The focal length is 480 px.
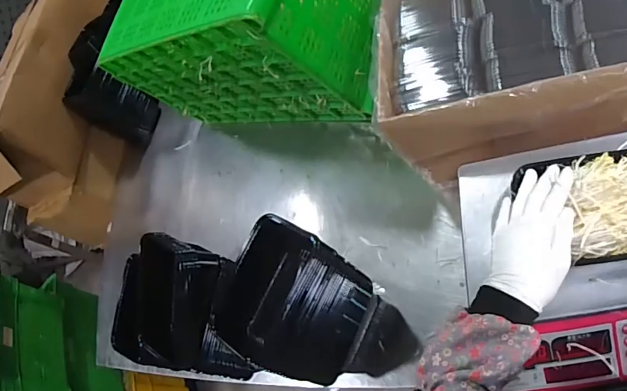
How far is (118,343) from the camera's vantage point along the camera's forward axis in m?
0.821

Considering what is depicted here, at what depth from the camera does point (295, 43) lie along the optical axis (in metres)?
0.690

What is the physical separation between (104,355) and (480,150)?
110.6 centimetres

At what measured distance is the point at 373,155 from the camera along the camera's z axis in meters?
0.839

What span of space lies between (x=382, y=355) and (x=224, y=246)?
419mm

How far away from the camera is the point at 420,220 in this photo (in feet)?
2.441

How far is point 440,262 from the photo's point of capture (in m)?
0.697

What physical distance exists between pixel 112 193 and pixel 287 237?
0.938 metres

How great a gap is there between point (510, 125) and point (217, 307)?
48.7 cm

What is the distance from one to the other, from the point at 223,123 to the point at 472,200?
730mm

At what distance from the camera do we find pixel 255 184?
995 millimetres

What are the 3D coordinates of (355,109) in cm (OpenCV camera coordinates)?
(7.1, -15.1, 83.4)

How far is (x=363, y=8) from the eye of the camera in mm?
795

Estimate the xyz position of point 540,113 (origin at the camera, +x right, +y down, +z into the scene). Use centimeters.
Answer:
(26.9, -10.2, 51.7)

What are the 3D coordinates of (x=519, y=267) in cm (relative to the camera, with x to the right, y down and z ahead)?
(19.4, 7.0, 41.7)

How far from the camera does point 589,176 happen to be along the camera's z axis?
0.427m

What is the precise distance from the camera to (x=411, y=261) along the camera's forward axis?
730mm
